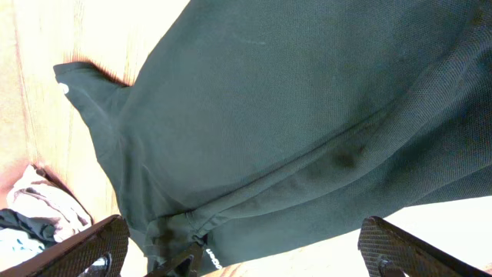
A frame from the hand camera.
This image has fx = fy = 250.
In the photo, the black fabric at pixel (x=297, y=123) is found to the right of the gripper.
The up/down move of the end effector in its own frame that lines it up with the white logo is 21.6 cm down.
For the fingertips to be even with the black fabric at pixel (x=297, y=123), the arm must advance 13.4 cm.
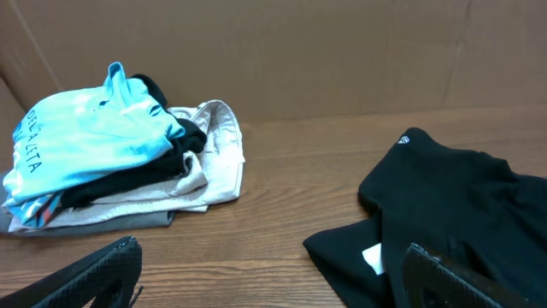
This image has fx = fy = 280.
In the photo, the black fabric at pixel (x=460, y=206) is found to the right of the gripper.
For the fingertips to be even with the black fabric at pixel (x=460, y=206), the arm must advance 20.8 cm.
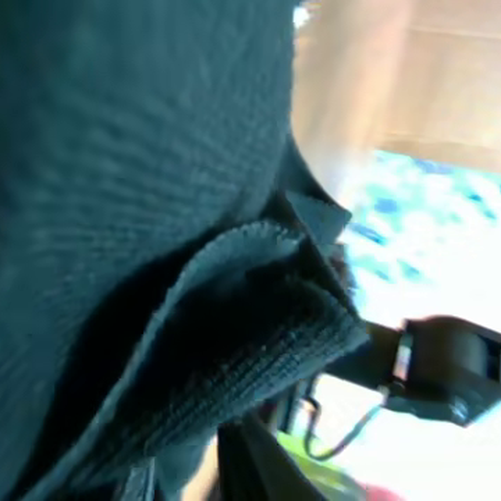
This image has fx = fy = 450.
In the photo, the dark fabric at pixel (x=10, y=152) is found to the left of the gripper.
